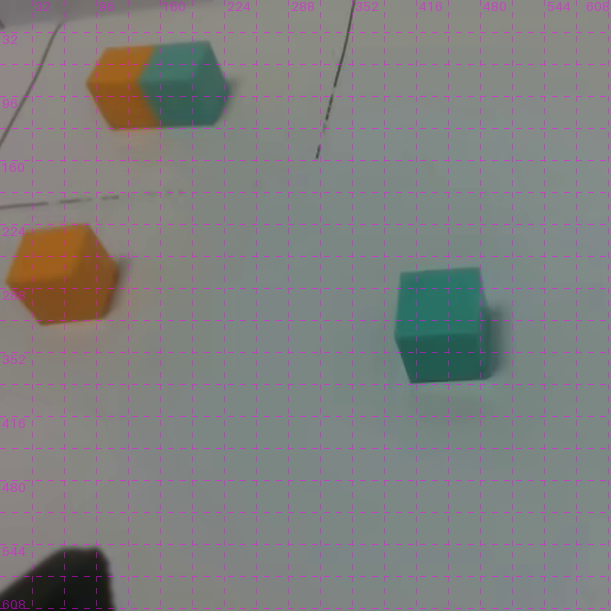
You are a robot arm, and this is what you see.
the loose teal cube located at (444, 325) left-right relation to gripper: Right
